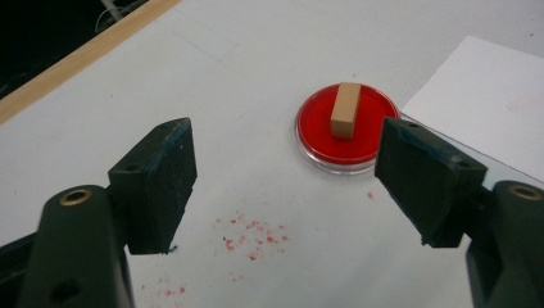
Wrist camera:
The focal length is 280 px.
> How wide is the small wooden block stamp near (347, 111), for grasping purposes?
1.5 centimetres
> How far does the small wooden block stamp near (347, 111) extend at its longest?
4.1 centimetres
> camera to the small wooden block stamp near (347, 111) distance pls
19.0 centimetres
